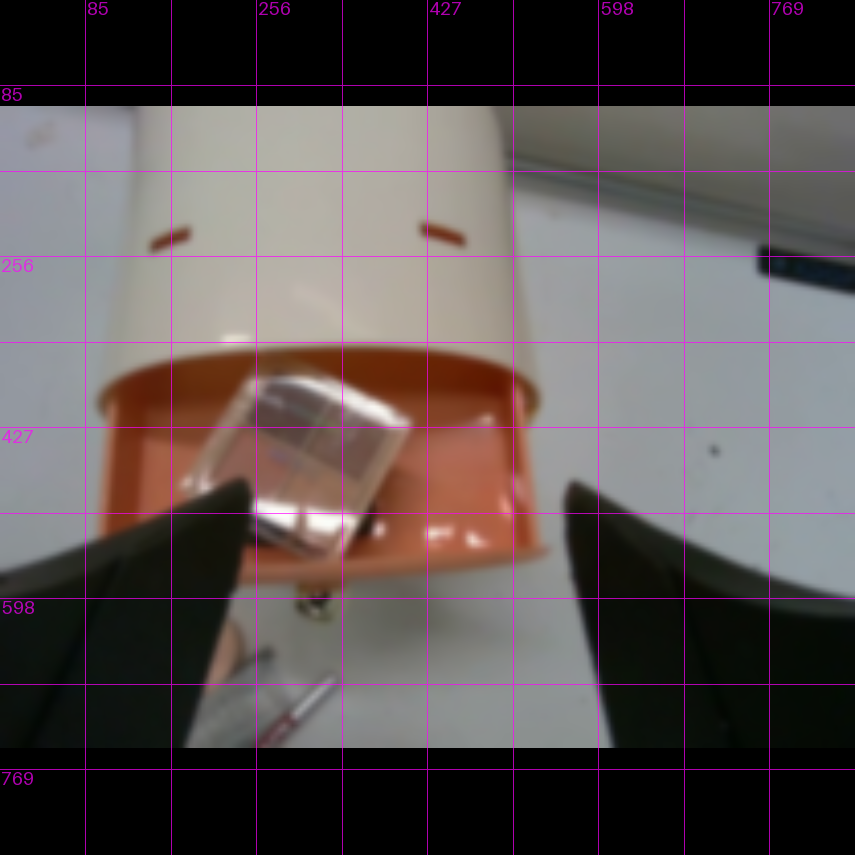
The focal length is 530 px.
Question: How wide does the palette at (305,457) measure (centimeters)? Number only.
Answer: 6.8

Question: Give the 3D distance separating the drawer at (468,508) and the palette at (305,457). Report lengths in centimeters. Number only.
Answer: 8.9

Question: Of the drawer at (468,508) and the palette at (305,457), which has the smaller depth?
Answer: palette

